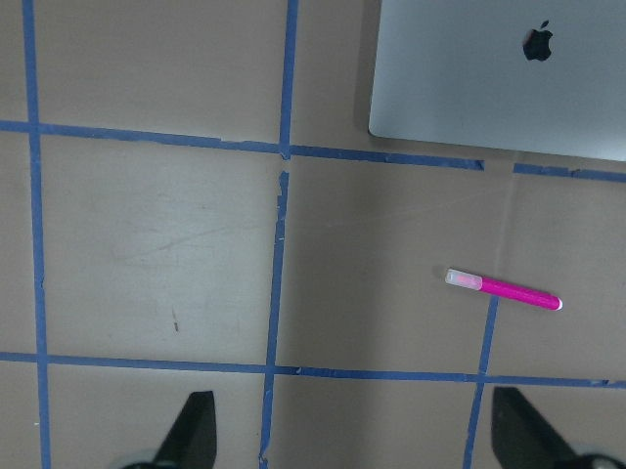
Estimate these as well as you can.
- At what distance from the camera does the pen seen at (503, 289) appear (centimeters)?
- The camera is 49.1 cm from the pen seen at (503, 289).
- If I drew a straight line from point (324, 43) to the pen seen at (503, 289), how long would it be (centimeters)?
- I get 31.6 cm.
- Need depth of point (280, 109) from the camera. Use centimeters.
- About 44.6 cm from the camera.
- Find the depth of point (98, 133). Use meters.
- Roughly 0.439 m.
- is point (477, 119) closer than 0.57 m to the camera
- yes
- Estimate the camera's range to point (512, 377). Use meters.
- Maybe 0.525 m.
